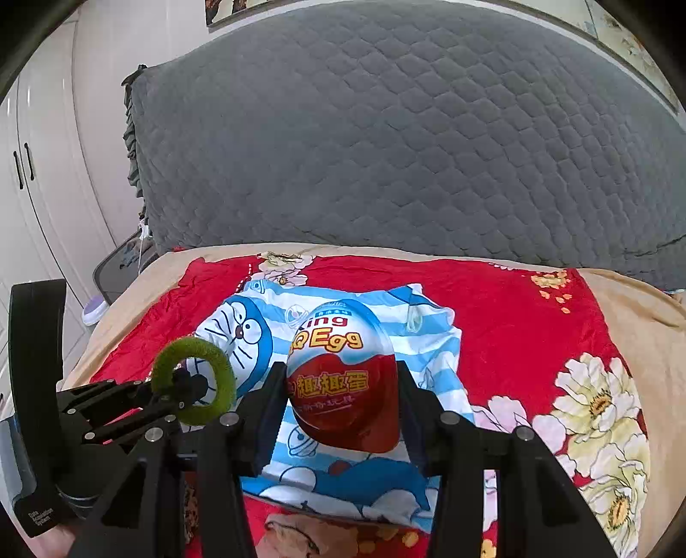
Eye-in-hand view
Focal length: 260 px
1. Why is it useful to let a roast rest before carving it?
Resting helps the meat hold on to its juices, so less runs out when it is cut.
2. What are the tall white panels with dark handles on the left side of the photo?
They are the doors of a wardrobe or cupboard.
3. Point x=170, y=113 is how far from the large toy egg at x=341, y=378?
~735 millimeters
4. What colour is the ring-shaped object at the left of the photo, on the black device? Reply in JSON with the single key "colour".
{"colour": "green"}
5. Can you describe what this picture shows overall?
A black gripper is holding up an object with printed lettering in a bedroom. Behind it is a bed with patterned bedding and a large quilted headboard. Part of a wardrobe can be seen at the left.
